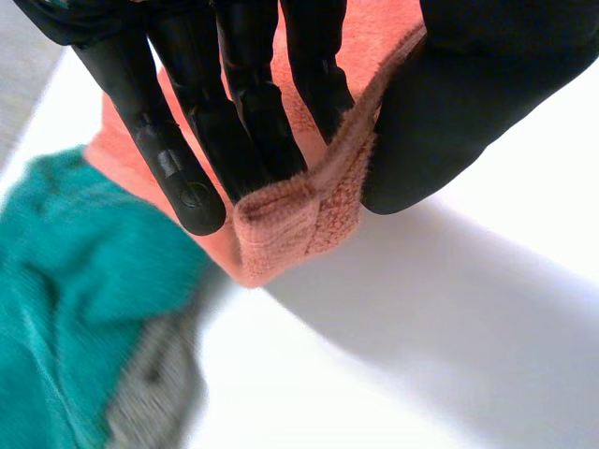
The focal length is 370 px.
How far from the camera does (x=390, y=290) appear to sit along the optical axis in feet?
0.656

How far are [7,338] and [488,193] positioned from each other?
339mm

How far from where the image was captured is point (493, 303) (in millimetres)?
182

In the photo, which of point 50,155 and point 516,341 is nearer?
point 516,341

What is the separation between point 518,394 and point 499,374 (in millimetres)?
11

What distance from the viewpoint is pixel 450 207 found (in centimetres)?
20.1

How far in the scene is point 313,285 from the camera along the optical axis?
0.218 meters

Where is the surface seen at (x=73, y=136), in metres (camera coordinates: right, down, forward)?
(-0.303, -0.122, 0.486)

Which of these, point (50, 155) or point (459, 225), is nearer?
point (459, 225)

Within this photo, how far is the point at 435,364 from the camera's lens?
184 millimetres

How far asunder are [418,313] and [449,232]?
0.153ft

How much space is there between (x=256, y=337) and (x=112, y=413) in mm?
93

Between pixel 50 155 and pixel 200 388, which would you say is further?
pixel 50 155

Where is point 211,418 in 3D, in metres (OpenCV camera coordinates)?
(-0.053, 0.113, 0.215)

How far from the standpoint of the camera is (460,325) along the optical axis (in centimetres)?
18.3

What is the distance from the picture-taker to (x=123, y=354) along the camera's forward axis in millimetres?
220

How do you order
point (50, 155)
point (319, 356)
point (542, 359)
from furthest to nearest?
point (50, 155) → point (319, 356) → point (542, 359)

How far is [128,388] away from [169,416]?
29 millimetres

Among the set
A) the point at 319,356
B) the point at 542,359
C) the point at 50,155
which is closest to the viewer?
the point at 542,359

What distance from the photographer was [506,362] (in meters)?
0.175

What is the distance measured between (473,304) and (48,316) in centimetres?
25.1

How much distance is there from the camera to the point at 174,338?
23.2 centimetres

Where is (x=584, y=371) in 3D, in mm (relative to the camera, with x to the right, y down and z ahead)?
(127, 65, 163)
